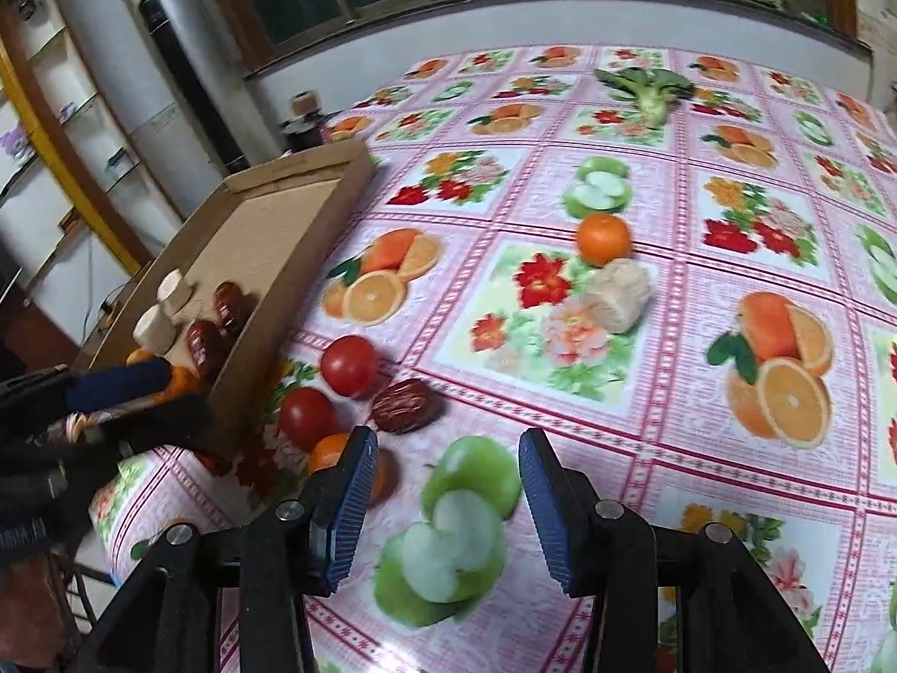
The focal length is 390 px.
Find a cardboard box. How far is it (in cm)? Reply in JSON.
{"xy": [269, 226], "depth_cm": 34.3}
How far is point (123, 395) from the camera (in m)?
0.132
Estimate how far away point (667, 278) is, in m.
0.189
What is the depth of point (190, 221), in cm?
35.1
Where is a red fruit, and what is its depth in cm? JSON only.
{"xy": [349, 362], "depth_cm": 18.4}
